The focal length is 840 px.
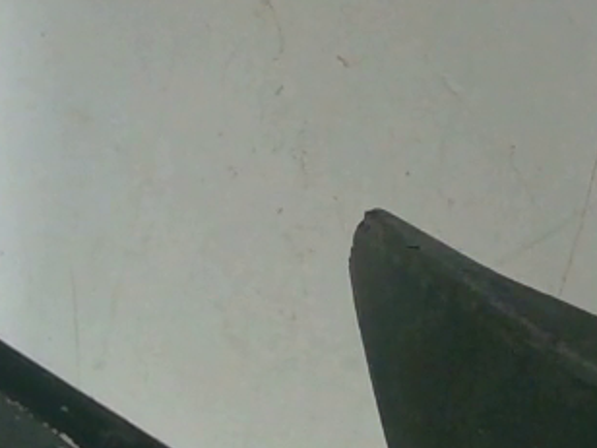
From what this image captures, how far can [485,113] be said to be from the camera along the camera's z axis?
1.305 ft

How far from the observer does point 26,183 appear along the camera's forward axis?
525 millimetres

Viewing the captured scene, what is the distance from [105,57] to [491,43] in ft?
0.721

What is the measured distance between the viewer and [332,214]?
43.7 centimetres

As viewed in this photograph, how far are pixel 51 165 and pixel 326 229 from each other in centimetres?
18.8

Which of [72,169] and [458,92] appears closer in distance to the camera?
[458,92]

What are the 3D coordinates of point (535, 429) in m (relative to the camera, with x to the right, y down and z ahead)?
(0.023, 0.020, 0.094)

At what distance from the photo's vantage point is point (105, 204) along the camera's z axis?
1.638ft

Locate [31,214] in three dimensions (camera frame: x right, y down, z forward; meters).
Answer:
(-0.173, -0.005, 0.526)

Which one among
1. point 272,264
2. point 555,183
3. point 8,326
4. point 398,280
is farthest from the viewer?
point 8,326

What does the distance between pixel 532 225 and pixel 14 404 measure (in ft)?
1.149

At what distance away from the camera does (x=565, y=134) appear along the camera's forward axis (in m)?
0.386

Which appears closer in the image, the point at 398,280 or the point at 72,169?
the point at 398,280

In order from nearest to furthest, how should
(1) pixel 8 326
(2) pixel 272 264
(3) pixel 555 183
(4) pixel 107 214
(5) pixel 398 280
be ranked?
(5) pixel 398 280
(3) pixel 555 183
(2) pixel 272 264
(4) pixel 107 214
(1) pixel 8 326

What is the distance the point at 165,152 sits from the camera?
474 mm

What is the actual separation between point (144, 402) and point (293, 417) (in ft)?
0.323

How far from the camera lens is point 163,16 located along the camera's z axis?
46.2 centimetres

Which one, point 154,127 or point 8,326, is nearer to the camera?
point 154,127

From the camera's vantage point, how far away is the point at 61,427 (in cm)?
53.9

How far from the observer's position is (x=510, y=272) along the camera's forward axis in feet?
1.326

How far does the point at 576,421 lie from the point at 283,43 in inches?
14.41

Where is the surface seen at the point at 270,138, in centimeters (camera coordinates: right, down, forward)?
(-1.6, -4.5, 44.5)

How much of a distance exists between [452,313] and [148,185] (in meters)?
0.386
